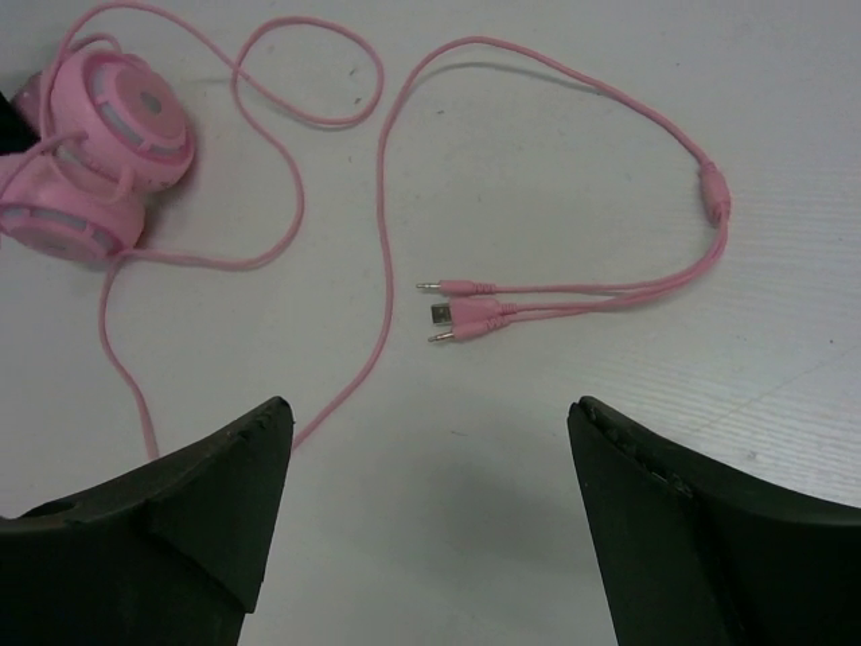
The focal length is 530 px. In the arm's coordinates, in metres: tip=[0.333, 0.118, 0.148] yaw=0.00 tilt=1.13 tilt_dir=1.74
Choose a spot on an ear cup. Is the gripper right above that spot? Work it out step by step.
Ear cup: pixel (109, 94)
Going straight down, the gripper lands at: (531, 437)
Gap right in the image ≈ -0.253 m
Gap up in the image ≈ 0.227 m
Image right, in the arm's axes = (cos(yaw), sin(yaw)) = (cos(0.00), sin(0.00)) = (1.000, 0.000)
Image up, in the arm's axes = (-sin(yaw), cos(yaw)) = (0.000, 1.000)
Move = gap right * image right + gap up * image up = -0.253 * (1.000, 0.000) + 0.227 * (0.000, 1.000) = (-0.253, 0.227) m
Goal = tip + move = (0.333, 0.118) + (-0.253, 0.227) = (0.080, 0.345) m
Distance to move = sqrt((-0.253)^2 + 0.227^2) = 0.340 m
Lined up (within 0.02 m)? 0.340 >= 0.02, so no
